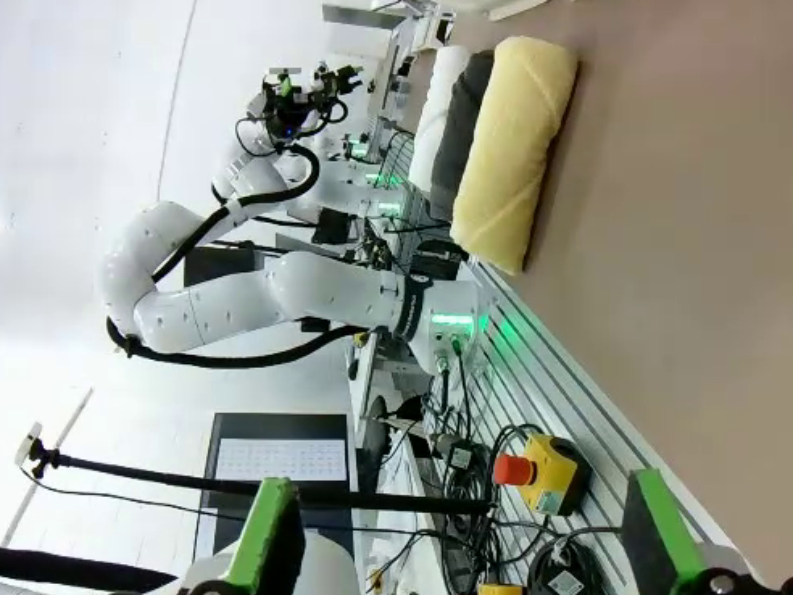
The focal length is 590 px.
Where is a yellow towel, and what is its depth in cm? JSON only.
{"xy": [535, 71], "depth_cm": 49.2}
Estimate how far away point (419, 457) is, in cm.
136.6
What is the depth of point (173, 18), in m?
3.798
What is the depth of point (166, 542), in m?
2.702
